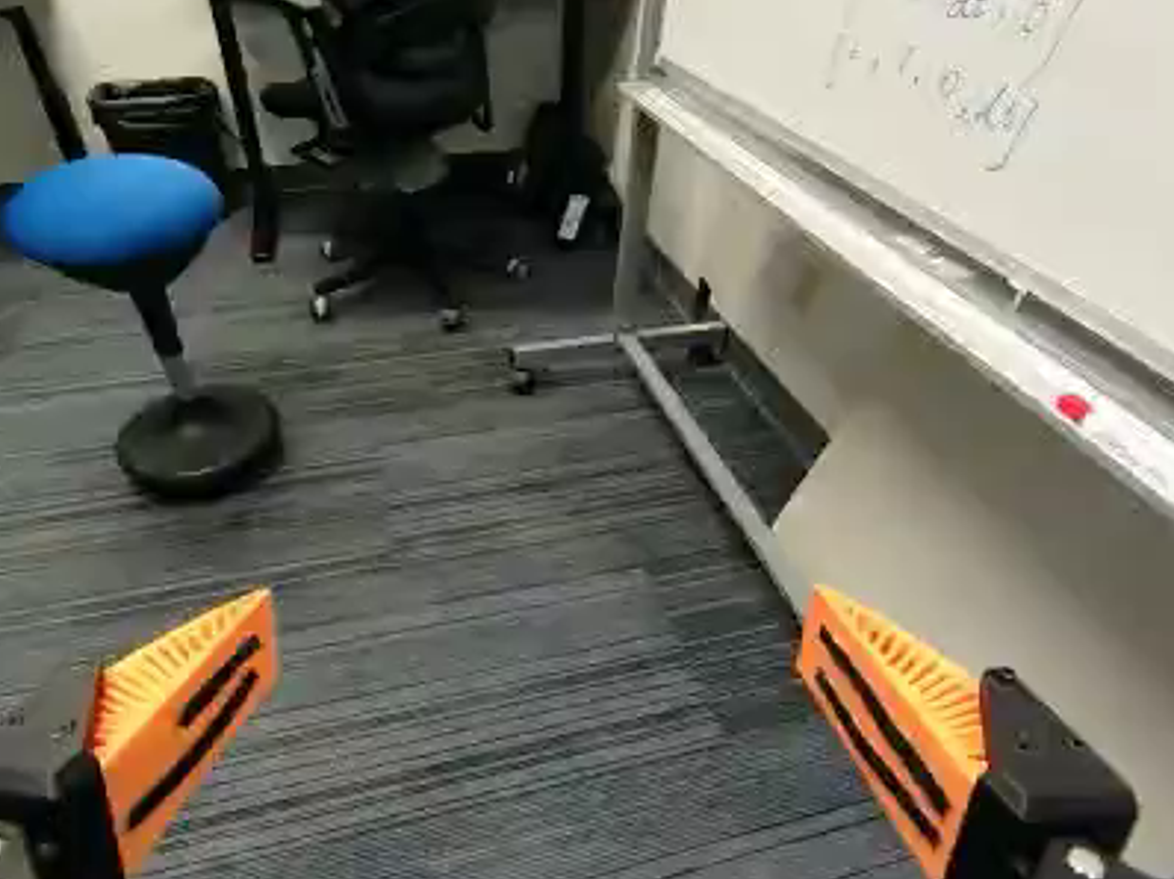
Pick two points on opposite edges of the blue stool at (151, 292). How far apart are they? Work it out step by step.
Physical span: about 61.3 cm
Edge pixels: (87, 161), (245, 481)
Span in pixels = sqrt((245 - 87)^2 + (481 - 161)^2) = 357 px
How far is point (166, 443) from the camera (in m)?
1.417
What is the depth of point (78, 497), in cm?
141.8
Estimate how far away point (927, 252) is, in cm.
75.2
